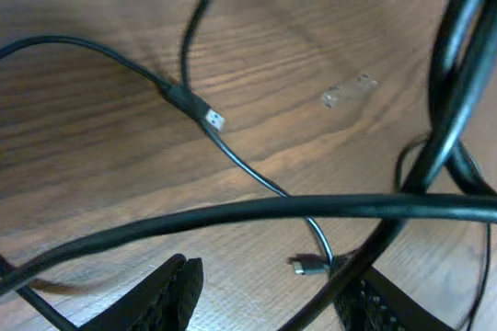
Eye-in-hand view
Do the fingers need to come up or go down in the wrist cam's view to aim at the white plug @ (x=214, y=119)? Up
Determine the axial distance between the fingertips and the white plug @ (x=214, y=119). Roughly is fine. 127 millimetres
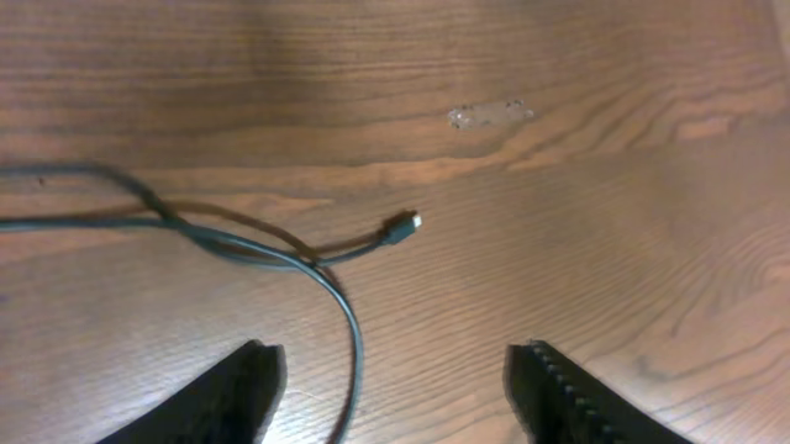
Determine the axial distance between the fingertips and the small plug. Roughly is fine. 165 millimetres
